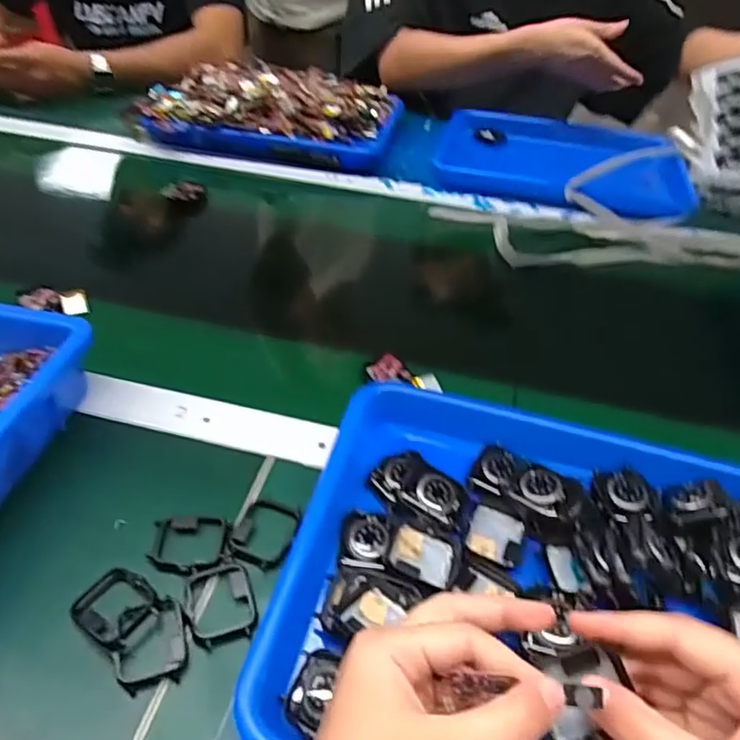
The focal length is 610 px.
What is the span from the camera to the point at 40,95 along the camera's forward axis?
90.9 cm

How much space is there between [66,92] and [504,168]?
67.2 centimetres

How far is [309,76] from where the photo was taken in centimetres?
89.5

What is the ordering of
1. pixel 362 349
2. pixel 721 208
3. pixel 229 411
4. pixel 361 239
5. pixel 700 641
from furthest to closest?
pixel 362 349
pixel 361 239
pixel 721 208
pixel 229 411
pixel 700 641

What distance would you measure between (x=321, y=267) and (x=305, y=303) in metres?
0.12

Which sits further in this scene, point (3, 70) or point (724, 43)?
point (724, 43)

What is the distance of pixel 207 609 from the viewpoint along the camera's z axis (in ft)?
1.16

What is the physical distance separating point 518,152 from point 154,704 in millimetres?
819

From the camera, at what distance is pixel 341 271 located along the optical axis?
1653 mm

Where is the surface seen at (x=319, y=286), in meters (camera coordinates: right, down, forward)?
(-0.137, -0.226, 1.657)

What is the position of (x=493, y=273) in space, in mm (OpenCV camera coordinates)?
(288, -225, 1428)

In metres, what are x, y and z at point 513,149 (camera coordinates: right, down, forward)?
(0.209, -0.320, 0.889)

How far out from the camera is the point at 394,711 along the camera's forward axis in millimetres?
224

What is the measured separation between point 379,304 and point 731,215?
1090 millimetres

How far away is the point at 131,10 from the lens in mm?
1177

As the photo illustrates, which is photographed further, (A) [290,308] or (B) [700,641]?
(A) [290,308]

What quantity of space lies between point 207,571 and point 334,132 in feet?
2.15

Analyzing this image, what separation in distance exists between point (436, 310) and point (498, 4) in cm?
60.0

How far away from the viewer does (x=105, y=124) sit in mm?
973

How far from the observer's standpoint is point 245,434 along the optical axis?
455 millimetres

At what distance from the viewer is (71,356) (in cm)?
42.2

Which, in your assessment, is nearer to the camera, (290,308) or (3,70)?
(3,70)

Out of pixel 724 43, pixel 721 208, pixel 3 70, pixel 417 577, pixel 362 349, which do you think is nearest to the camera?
pixel 417 577
